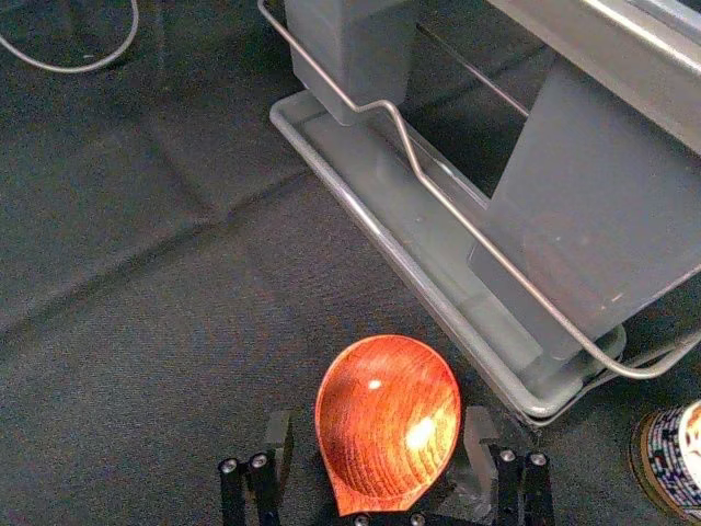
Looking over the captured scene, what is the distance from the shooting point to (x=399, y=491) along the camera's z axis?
17.2 centimetres

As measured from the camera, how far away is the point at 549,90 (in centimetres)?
11.1

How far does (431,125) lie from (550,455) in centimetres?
20.6

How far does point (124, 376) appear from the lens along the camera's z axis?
206mm

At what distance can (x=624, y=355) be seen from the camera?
21.1 centimetres

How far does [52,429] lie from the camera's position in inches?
7.67

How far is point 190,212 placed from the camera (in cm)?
25.3

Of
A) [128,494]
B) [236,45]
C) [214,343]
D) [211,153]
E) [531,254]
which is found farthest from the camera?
[236,45]

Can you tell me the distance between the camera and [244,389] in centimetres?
20.4

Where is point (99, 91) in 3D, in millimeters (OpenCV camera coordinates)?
(-175, -121, 299)

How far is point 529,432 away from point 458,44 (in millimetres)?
288

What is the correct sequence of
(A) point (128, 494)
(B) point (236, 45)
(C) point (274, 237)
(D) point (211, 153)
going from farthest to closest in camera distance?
1. (B) point (236, 45)
2. (D) point (211, 153)
3. (C) point (274, 237)
4. (A) point (128, 494)

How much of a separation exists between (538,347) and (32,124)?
33.6cm

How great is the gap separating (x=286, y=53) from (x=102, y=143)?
146mm

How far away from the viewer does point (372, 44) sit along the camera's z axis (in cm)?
19.3

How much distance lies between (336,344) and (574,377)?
11.0 cm

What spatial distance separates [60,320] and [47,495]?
0.267 ft

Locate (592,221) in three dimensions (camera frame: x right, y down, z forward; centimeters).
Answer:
(6.8, -1.2, 12.1)

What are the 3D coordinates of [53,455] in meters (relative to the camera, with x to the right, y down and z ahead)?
(-0.132, 0.085, 0.190)

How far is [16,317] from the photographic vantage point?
0.219 meters

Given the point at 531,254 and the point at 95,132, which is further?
the point at 95,132

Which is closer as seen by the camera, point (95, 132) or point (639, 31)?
point (639, 31)
